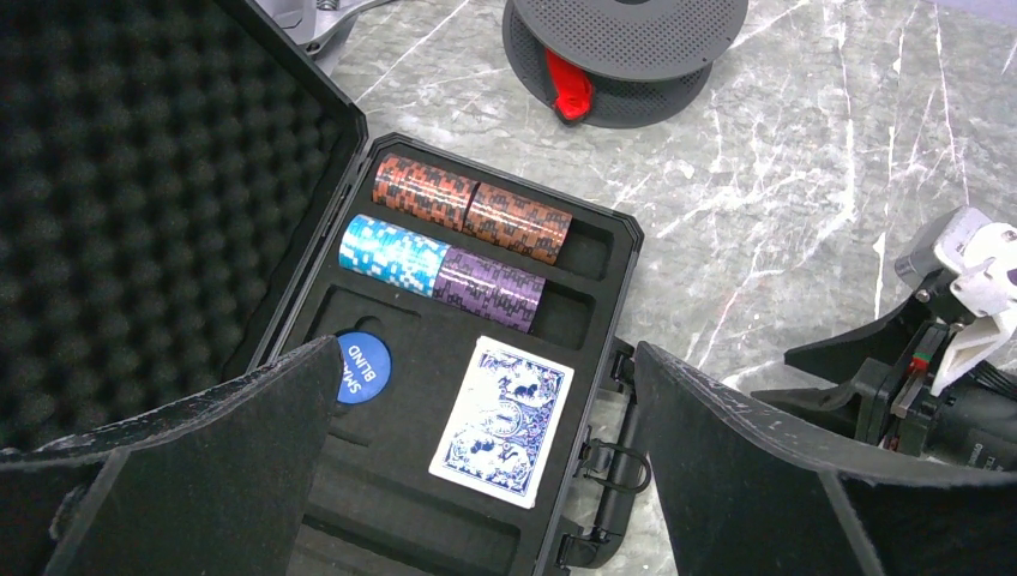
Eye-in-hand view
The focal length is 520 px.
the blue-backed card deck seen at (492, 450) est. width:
65 mm
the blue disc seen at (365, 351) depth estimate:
336 mm
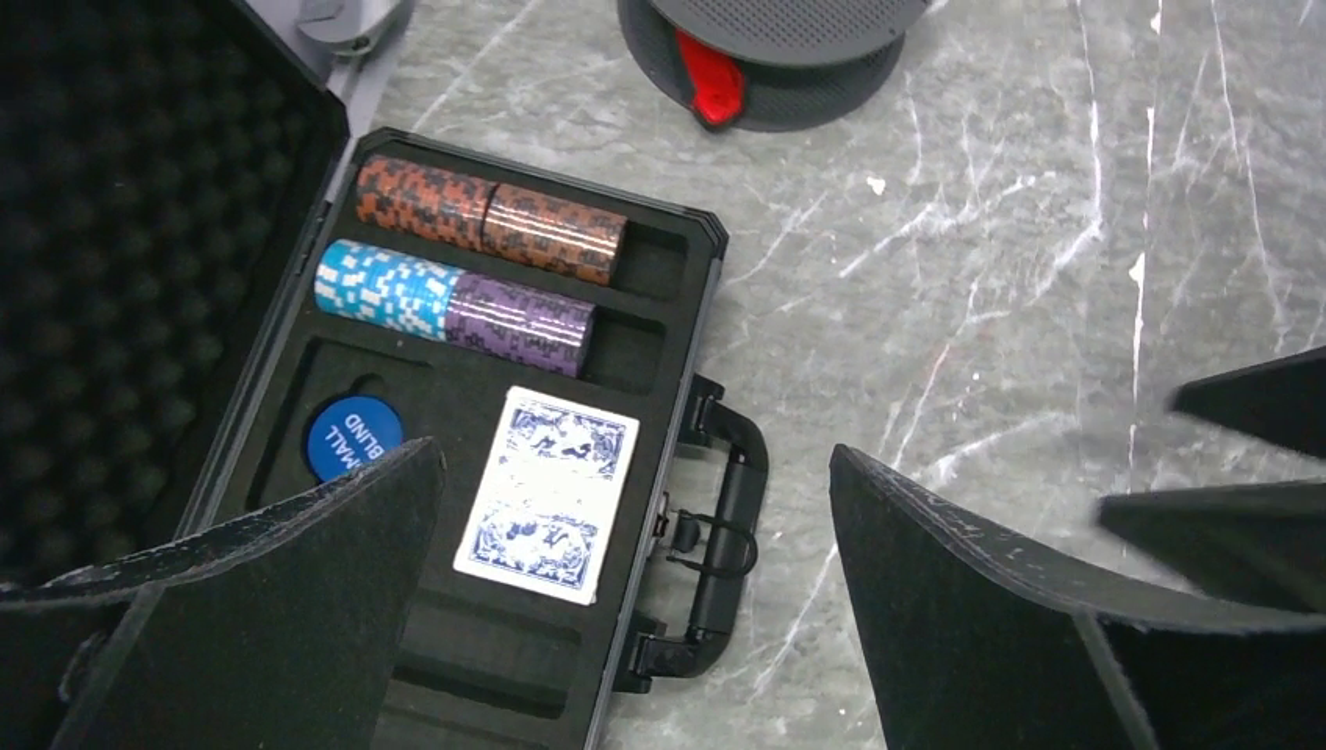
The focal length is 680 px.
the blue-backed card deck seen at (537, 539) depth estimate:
315 mm
